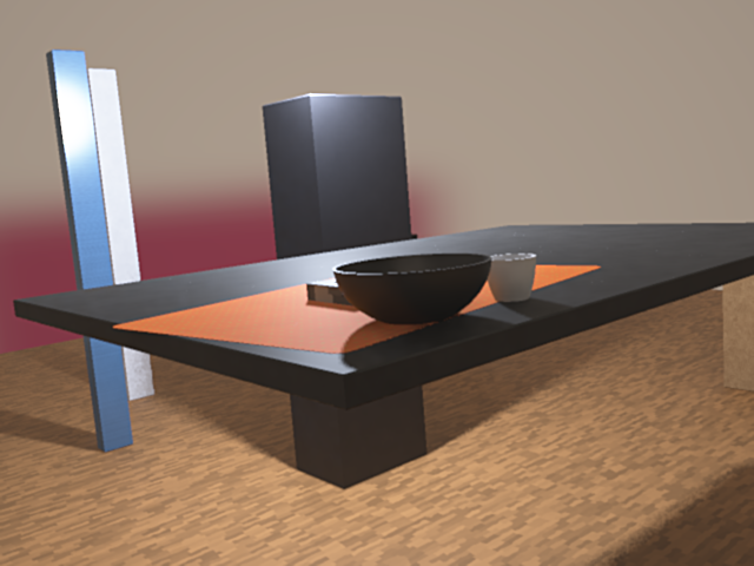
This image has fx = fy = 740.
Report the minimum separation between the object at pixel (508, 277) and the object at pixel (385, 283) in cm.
about 2.7 centimetres

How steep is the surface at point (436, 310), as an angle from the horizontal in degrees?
about 42°

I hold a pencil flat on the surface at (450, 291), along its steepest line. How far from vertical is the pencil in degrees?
about 28°

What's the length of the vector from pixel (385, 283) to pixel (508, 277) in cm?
about 18.9 centimetres

